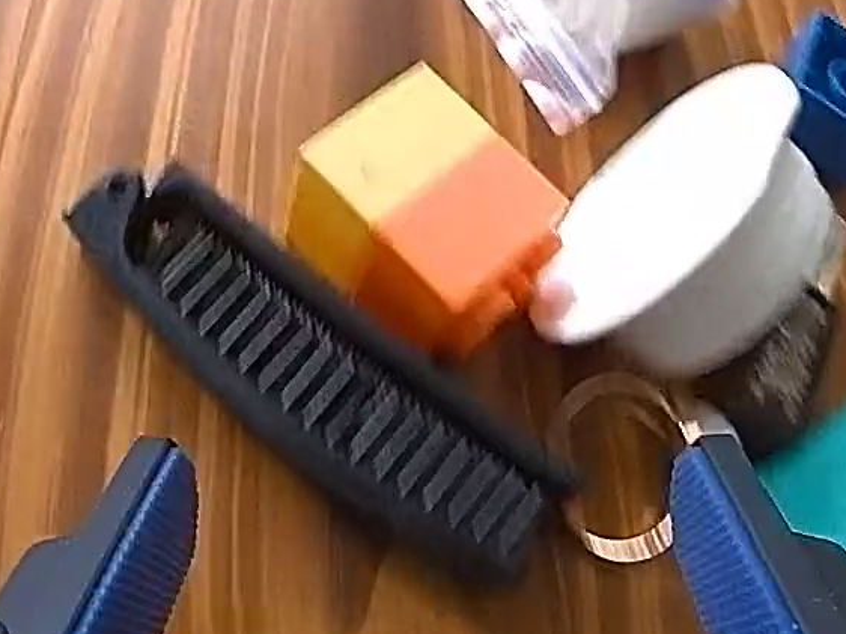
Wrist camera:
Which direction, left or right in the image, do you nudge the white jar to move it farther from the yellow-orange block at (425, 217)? right
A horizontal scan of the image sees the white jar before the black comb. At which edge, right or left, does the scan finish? left
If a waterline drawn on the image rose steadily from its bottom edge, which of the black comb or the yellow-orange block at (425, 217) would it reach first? the black comb
